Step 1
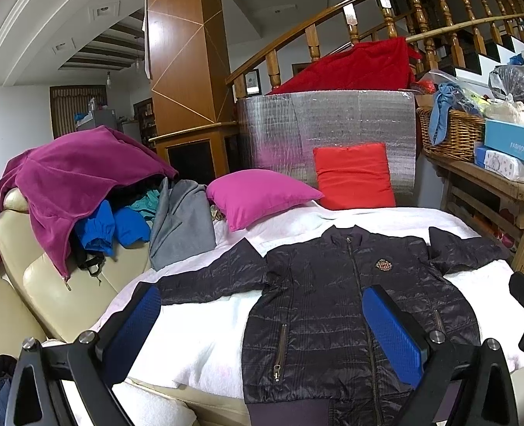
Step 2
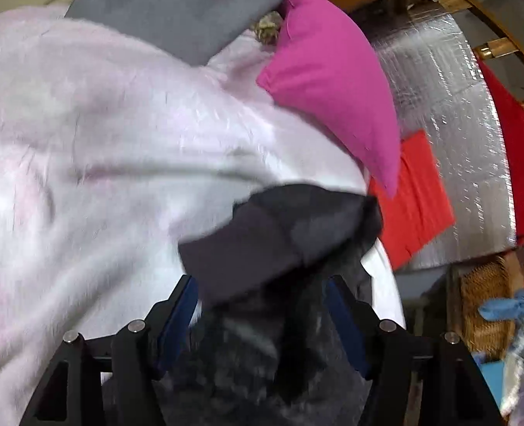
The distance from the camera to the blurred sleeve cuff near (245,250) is 17 cm.
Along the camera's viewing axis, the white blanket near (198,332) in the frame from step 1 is 48 cm out.
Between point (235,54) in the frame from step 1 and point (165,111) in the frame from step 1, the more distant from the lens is point (235,54) in the frame from step 1.
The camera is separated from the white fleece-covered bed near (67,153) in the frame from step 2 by 15 cm.
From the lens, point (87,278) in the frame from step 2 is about 14 cm away.
